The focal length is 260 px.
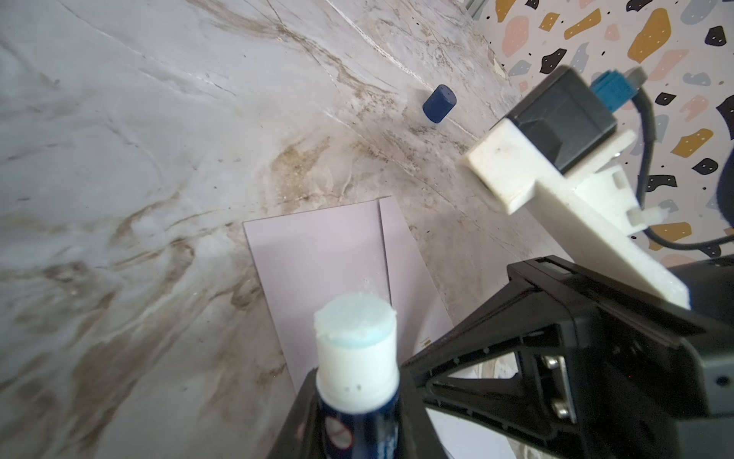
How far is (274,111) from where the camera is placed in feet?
0.57

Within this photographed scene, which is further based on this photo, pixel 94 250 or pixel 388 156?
pixel 388 156

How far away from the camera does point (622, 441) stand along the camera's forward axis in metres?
0.10

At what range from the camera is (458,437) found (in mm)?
148

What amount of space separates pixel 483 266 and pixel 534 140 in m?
0.14

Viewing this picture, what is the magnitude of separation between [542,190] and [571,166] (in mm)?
13

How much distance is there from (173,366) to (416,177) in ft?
0.65

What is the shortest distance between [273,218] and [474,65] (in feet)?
1.42

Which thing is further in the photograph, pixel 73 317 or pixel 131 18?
pixel 131 18

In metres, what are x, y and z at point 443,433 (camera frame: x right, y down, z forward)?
(0.046, 0.101, 0.145)

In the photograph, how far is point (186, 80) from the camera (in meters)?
0.15

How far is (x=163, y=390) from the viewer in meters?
0.10

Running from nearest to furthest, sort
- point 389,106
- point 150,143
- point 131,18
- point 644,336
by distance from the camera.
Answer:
point 644,336 < point 150,143 < point 131,18 < point 389,106

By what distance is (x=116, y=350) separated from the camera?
0.309ft

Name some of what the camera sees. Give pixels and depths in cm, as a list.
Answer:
- blue cap [439,104]: 26.2 cm
- uncapped glue stick [358,349]: 6.5 cm

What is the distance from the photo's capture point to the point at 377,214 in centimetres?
18.3

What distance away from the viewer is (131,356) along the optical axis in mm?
96

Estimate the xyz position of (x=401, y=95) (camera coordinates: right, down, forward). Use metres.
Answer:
(0.040, -0.141, 0.263)
